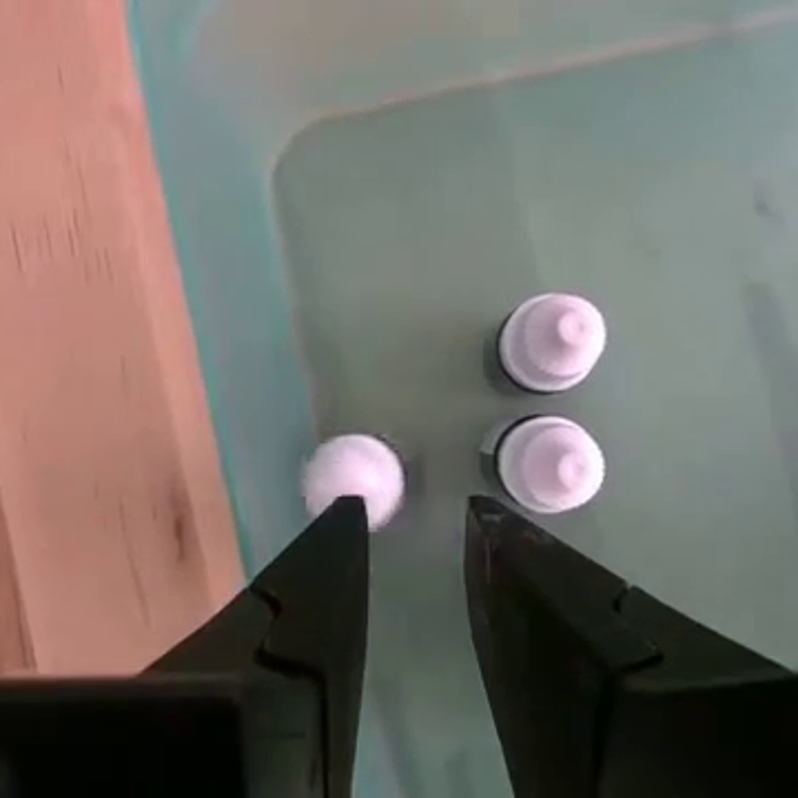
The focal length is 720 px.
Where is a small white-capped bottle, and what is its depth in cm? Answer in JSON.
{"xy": [550, 344], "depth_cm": 13.0}
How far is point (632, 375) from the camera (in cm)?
16.5
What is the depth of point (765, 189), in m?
0.165
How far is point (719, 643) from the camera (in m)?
0.062
